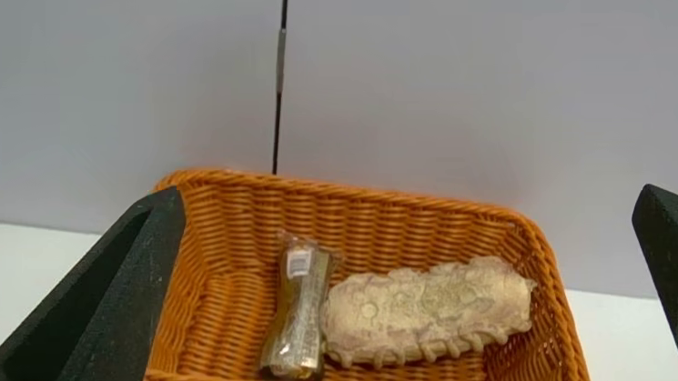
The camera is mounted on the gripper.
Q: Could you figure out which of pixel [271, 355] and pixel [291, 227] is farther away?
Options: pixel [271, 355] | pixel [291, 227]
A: pixel [291, 227]
